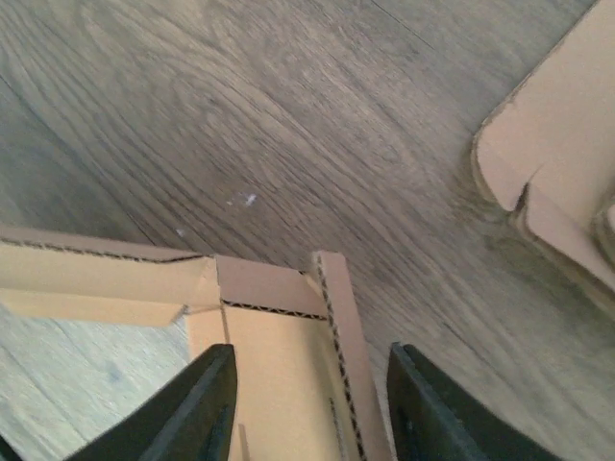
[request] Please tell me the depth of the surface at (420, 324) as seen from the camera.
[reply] Approximately 306 mm
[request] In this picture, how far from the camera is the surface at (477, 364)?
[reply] Approximately 303 mm
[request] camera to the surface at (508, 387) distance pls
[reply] Approximately 301 mm
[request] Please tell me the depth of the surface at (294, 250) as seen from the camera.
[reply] Approximately 311 mm
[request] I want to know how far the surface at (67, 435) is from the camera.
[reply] Approximately 284 mm
